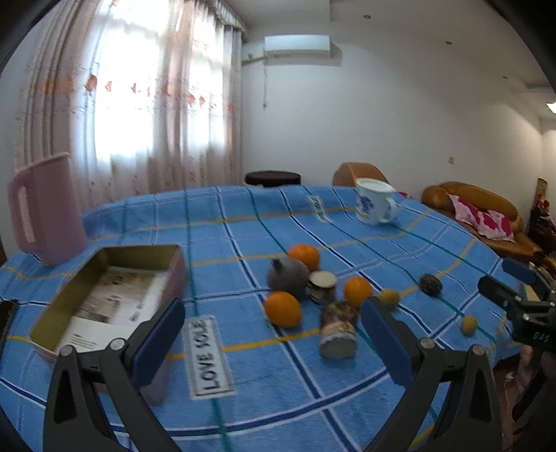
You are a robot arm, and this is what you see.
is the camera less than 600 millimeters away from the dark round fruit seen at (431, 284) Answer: yes
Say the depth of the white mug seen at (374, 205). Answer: about 463 millimeters
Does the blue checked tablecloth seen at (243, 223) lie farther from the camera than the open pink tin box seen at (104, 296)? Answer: yes
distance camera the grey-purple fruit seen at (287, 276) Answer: about 233 millimeters
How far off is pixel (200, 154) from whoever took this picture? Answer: about 1773 millimeters
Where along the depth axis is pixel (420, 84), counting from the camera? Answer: about 1691 millimeters
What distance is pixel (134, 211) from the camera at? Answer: about 419 millimeters
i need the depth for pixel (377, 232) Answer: about 447 millimeters
